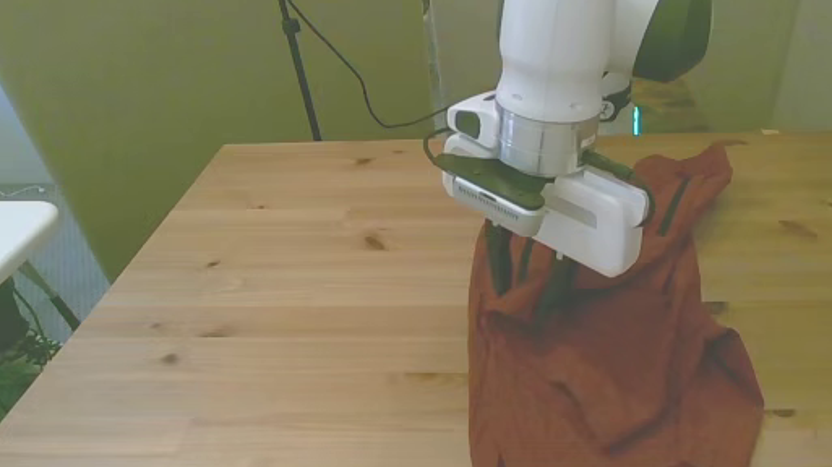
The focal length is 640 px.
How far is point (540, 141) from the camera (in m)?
0.499
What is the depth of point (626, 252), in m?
0.522
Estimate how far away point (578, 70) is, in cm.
47.2
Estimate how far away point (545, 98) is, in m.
0.484
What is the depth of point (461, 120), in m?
0.556
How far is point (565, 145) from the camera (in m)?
0.502
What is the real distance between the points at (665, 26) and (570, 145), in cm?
12.8
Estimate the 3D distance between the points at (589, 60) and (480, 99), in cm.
13.3
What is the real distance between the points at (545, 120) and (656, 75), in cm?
12.3
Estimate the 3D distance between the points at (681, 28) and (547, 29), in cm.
13.2
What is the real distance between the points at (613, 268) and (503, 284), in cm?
16.0
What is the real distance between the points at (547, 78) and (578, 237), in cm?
14.0
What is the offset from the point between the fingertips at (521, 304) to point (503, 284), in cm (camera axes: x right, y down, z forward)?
-1.8, -1.8, 1.1
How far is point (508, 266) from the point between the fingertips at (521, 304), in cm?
3.9
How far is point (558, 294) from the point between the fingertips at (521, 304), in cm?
5.3
